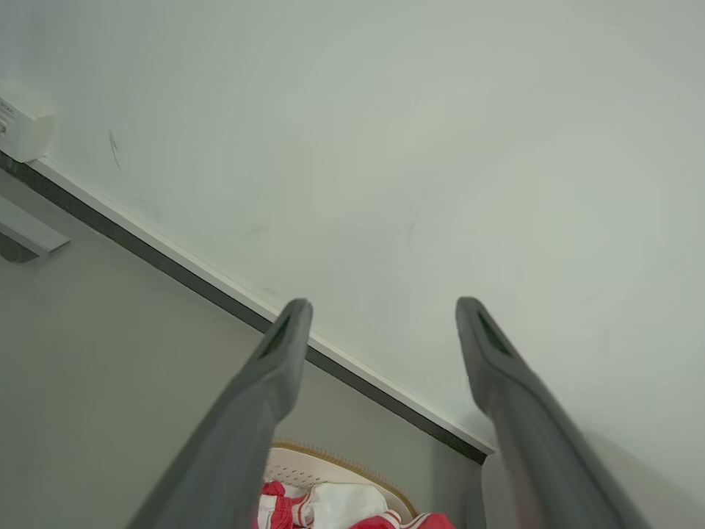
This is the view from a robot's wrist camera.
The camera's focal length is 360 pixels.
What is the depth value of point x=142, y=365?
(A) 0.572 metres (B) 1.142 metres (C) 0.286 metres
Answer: (A)
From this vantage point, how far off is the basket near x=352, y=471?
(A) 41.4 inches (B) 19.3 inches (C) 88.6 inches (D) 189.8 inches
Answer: (B)
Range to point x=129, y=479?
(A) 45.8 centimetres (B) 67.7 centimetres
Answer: (A)
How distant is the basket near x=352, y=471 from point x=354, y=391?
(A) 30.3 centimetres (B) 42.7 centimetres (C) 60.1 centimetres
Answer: (A)
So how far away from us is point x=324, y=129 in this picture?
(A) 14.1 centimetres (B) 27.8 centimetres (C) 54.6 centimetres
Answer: (C)
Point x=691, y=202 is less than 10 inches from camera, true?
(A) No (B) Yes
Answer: (A)
